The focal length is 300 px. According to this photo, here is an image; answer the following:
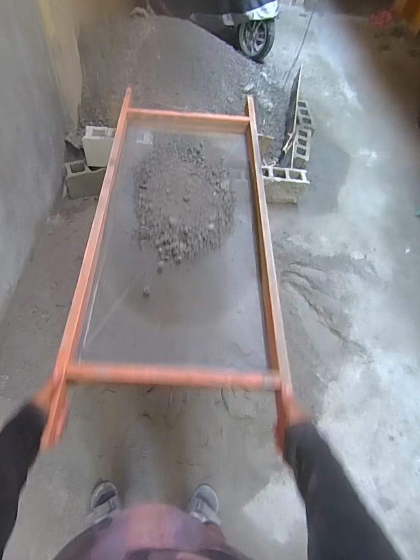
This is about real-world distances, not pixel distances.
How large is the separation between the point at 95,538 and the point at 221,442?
2.811ft

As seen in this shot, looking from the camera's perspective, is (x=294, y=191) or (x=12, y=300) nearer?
(x=12, y=300)

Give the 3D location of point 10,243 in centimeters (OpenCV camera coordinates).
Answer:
(-90.2, -16.2, 124.7)

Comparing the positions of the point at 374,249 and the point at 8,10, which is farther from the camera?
the point at 374,249

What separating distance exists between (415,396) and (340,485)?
137.2 centimetres

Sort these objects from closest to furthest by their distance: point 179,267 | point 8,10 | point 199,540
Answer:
point 199,540, point 179,267, point 8,10

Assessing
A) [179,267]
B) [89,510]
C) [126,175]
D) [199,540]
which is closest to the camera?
[199,540]

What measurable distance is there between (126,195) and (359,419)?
1.394 meters

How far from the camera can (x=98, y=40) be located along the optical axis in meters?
1.931

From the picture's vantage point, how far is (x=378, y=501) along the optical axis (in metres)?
1.290

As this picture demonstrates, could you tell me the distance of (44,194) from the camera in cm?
155.1

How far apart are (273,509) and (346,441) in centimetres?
44.8

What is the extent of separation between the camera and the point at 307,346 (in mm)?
1482

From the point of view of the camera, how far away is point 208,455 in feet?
3.688

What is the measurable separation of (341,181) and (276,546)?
7.101 feet

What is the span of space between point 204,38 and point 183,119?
57.58 inches

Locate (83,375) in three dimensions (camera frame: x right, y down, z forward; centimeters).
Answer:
(-24.8, 18.5, 54.6)

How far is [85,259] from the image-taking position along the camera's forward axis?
0.668m

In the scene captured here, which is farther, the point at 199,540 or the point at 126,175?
the point at 126,175

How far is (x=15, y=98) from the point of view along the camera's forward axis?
122.0 centimetres

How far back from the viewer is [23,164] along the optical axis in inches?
52.02

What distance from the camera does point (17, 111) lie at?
125.1 centimetres

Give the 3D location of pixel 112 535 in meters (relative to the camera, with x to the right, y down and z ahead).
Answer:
(-0.124, 0.322, 0.352)
